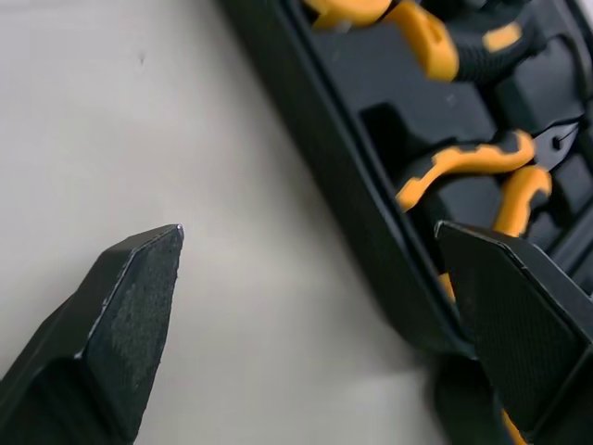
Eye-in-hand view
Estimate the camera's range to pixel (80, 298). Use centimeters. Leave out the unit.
6.1

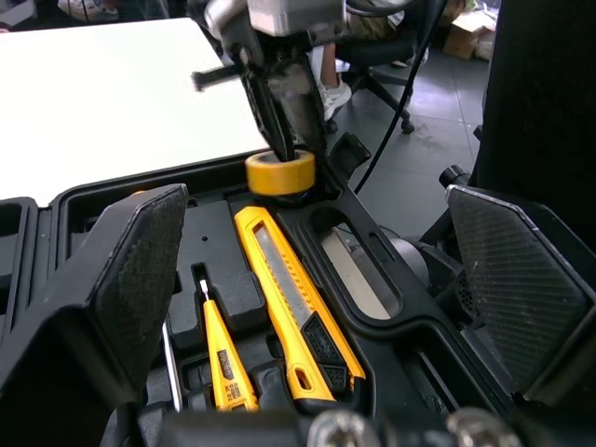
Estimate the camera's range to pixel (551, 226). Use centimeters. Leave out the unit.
6.8

